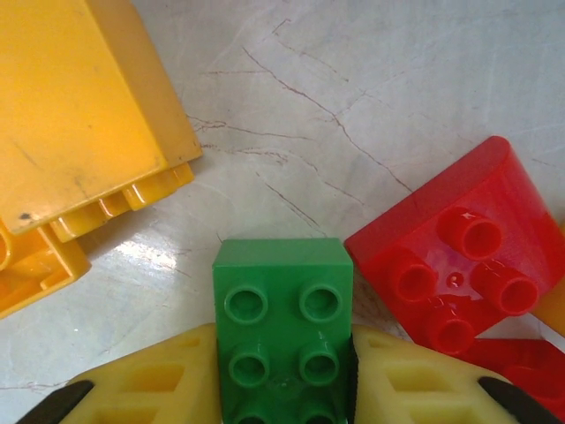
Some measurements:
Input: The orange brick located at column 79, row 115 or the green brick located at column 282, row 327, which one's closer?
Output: the orange brick
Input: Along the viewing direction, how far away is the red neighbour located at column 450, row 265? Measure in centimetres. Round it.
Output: about 8 centimetres
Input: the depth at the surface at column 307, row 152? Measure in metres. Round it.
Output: about 0.09 metres
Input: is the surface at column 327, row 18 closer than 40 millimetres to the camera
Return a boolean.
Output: false
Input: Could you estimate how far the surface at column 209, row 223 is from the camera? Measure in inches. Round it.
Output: about 4 inches
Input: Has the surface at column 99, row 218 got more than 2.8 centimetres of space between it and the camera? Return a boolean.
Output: true
